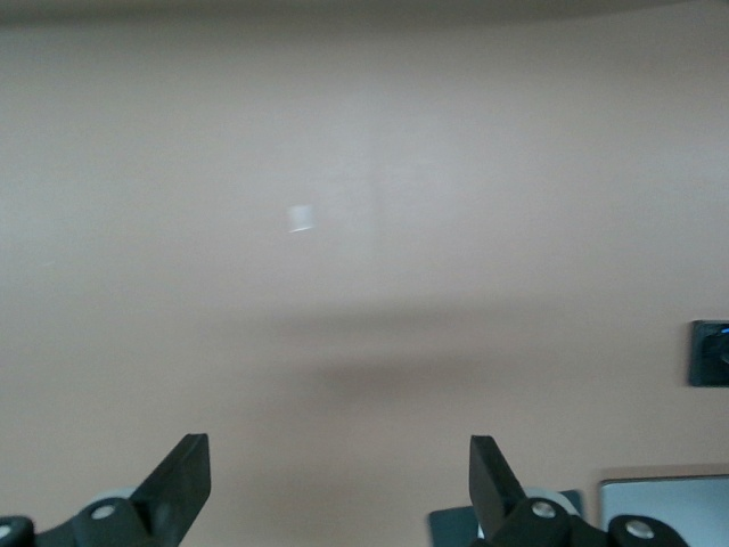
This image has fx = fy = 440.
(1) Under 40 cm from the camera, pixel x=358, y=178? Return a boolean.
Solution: false
